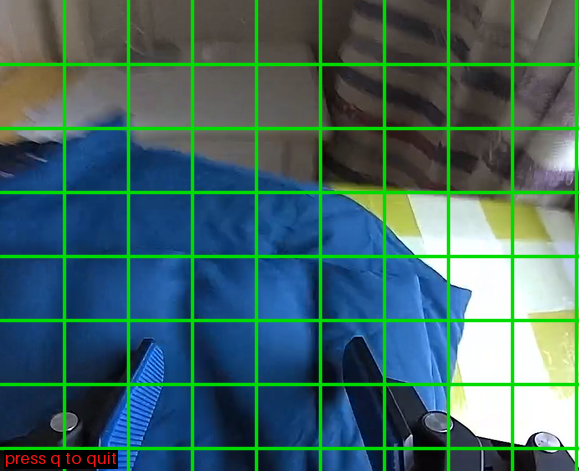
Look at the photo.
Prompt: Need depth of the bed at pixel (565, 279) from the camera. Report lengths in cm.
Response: 20.0

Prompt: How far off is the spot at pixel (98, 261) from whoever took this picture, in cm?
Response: 14.6

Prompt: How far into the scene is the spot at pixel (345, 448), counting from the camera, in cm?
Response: 10.7

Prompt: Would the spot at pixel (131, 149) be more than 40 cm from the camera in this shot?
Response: no

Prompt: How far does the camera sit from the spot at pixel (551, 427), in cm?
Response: 13.7

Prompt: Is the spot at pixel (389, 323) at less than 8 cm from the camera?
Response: no

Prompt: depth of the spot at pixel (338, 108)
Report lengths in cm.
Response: 63.0

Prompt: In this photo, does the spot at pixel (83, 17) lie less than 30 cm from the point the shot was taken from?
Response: no

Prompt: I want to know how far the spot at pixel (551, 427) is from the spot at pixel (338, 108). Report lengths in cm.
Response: 58.2

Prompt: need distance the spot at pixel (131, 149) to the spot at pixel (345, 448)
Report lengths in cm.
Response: 21.1

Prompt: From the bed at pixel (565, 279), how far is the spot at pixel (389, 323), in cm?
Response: 15.3

